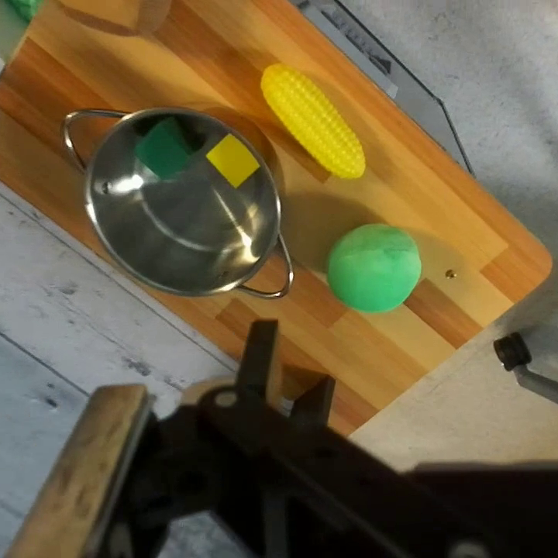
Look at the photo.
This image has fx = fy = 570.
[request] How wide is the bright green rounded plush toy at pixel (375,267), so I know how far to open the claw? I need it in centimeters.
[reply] about 6.4 cm
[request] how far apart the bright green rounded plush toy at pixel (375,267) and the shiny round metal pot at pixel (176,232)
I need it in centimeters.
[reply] about 16.4 cm
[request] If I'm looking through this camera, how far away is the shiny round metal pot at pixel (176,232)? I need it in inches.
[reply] about 17.0 in
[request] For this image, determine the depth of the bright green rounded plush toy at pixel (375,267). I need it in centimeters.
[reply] about 36.9 cm
